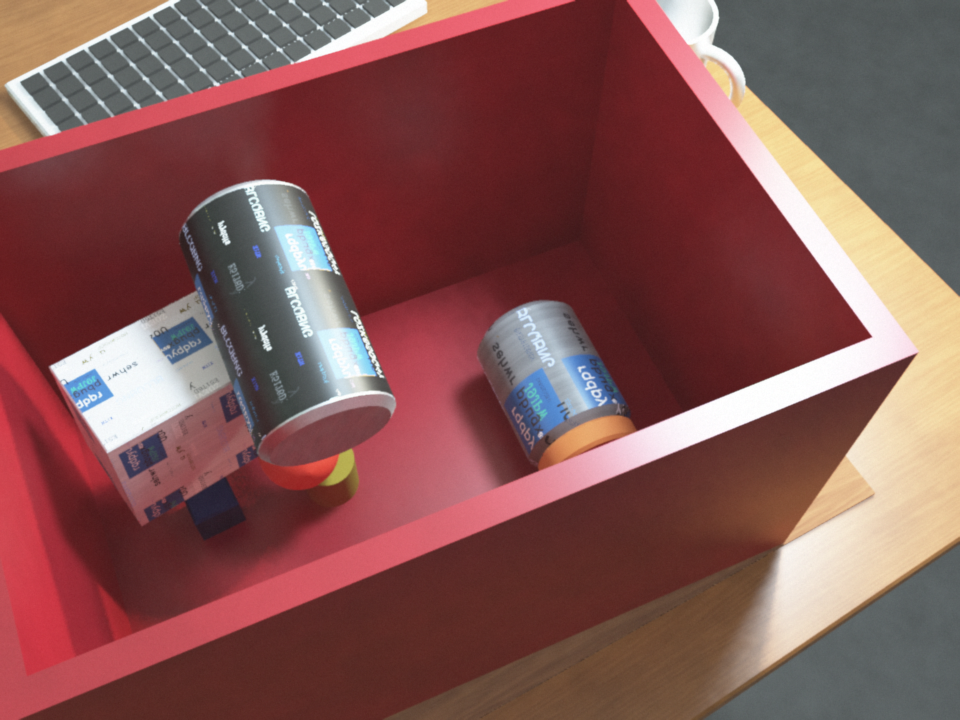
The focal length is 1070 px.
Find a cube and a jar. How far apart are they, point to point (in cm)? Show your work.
Cube: pixel (215, 509), depth ~ 61.0 cm
Jar: pixel (552, 383), depth ~ 61.1 cm
Offset in the image plane ~ 20.5 cm
Depth offset = 61.1 - 61.0 = 0.1 cm
Distance = sqrt(offset in the image plane**2 + depth offset**2) = sqrt(20.5**2 + 0.1**2) = 20.5 cm
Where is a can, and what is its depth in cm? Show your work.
Position in the image: (285, 323)
Edge pixels: (236, 185), (336, 454)
Size in the image = sqrt((336 - 236)**2 + (454 - 185)**2) = 287 px
Actual size ~ 13.2 cm
Distance from the camera = focal length * actual size / size in the image = 1070 * 13.2 / 287 = 49.2 cm
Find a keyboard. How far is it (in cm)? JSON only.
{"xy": [195, 53], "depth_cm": 81.6}
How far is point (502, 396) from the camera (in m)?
0.635
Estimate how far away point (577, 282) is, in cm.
72.6
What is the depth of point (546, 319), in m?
0.632
